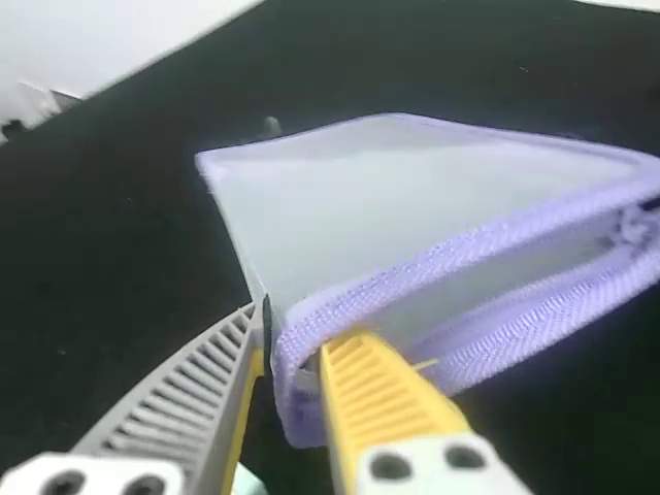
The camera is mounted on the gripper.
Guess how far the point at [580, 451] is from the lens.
17.5 cm
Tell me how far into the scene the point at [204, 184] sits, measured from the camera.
33.1 cm
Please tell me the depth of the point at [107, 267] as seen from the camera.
28.1 cm
